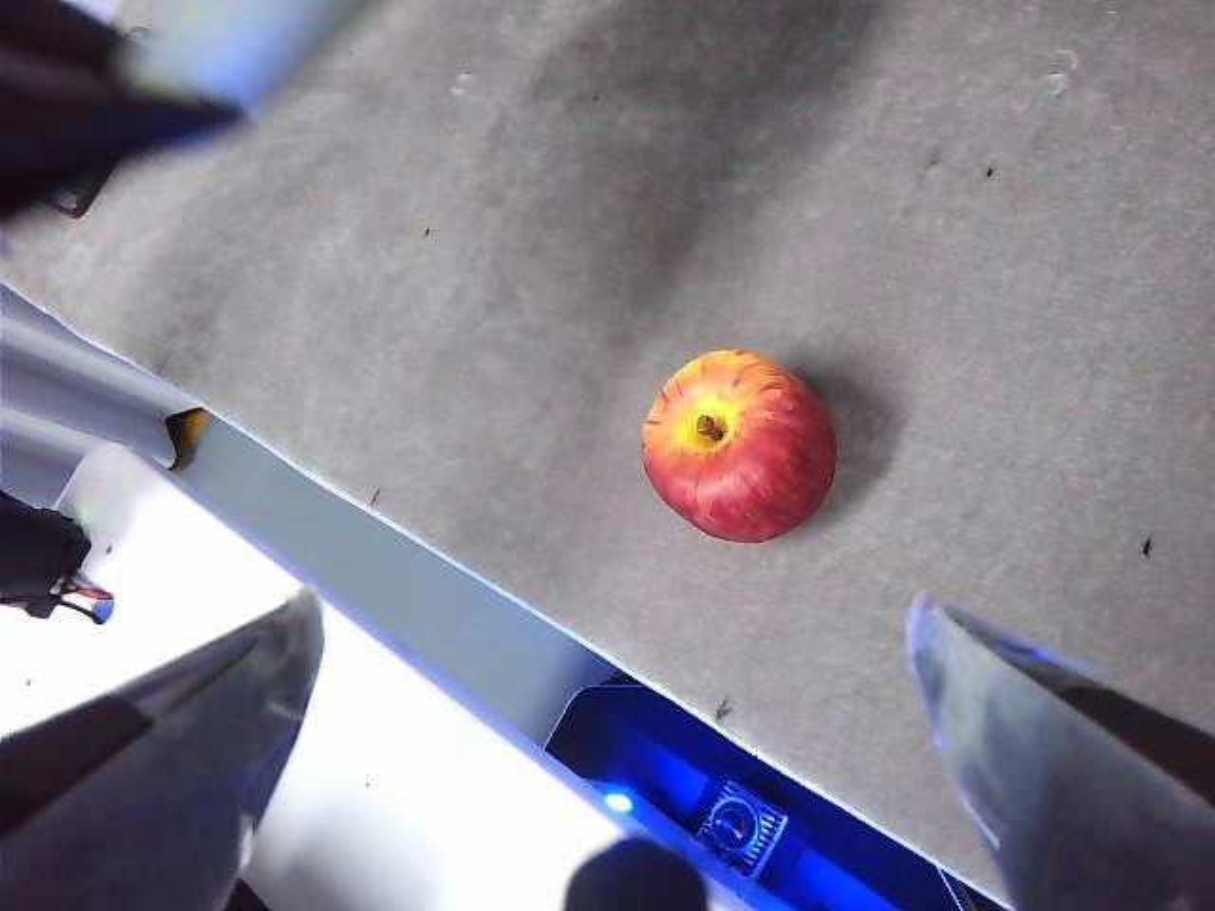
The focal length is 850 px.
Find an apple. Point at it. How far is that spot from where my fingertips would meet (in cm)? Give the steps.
Where the fingertips would meet: pixel (621, 618), depth ≈ 13.4 cm
Apple: pixel (735, 435), depth ≈ 30.2 cm
Forward = object depth - fingertip depth = 30.2 - 13.4 = 16.8 cm
Right of the fingertips ≈ 4.0 cm
Down from the fingertips ≈ -3.2 cm
Total distance = √(forward² + right² + down²) = √(16.8² + 4.0² + (-3.2)²) = 17.6 cm
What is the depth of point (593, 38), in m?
0.485
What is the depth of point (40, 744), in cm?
8.3
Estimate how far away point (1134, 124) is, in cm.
33.9
